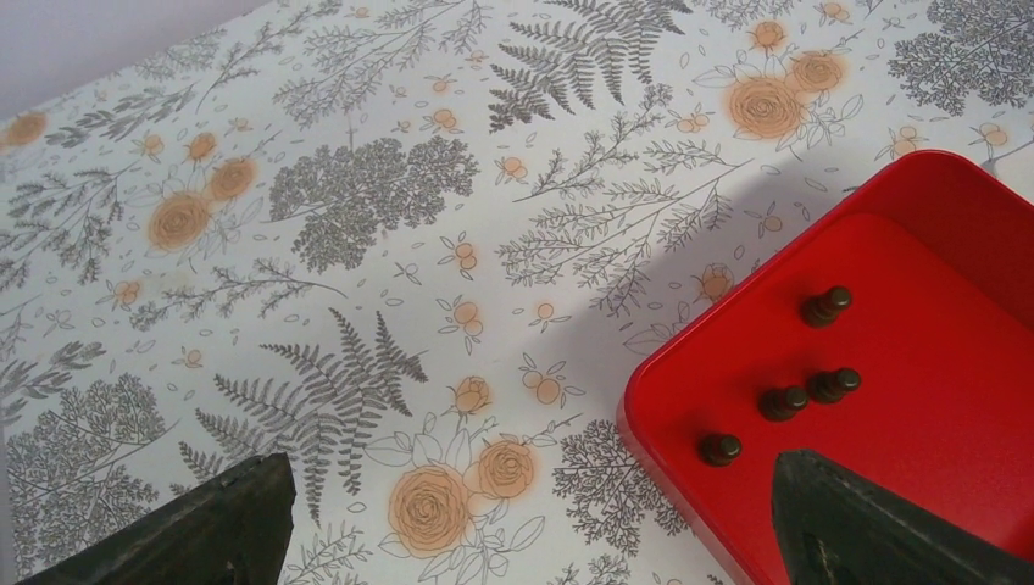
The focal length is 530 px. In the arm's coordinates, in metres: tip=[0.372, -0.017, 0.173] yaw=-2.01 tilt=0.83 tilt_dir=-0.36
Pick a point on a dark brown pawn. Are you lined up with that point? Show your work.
Dark brown pawn: pixel (720, 445)
Where the gripper would land if lowered straight down: (563, 496)
Gap right in the picture ≈ 0.068 m
Gap up in the picture ≈ 0.019 m
Picture right, in the arm's axes = (cos(yaw), sin(yaw)) = (cos(-2.01), sin(-2.01)) = (-0.425, -0.905)
Picture up, in the arm's axes = (-sin(yaw), cos(yaw)) = (0.905, -0.425)
Move = gap right × picture right + gap up × picture up = 0.068 × (-0.425, -0.905) + 0.019 × (0.905, -0.425) = (-0.012, -0.070) m
Goal = tip + move = (0.372, -0.017) + (-0.012, -0.070) = (0.360, -0.087) m
Length of the move = √((-0.012)² + (-0.070)²) = 0.071 m
Lined up (within 0.02 m)? 0.071 ≥ 0.02, so no
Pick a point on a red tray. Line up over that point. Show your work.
Red tray: pixel (924, 240)
Where the gripper would land if lowered straight down: (563, 496)
Gap right in the picture ≈ 0.188 m
Gap up in the picture ≈ 0.118 m
Picture right, in the arm's axes = (cos(yaw), sin(yaw)) = (cos(-2.01), sin(-2.01)) = (-0.425, -0.905)
Picture up, in the arm's axes = (-sin(yaw), cos(yaw)) = (0.905, -0.425)
Move = gap right × picture right + gap up × picture up = 0.188 × (-0.425, -0.905) + 0.118 × (0.905, -0.425) = (0.027, -0.220) m
Goal = tip + move = (0.372, -0.017) + (0.027, -0.220) = (0.399, -0.237) m
Length of the move = √(0.027² + (-0.220)²) = 0.222 m
Lined up before the move (within 0.02 m)? 0.222 ≥ 0.02, so no
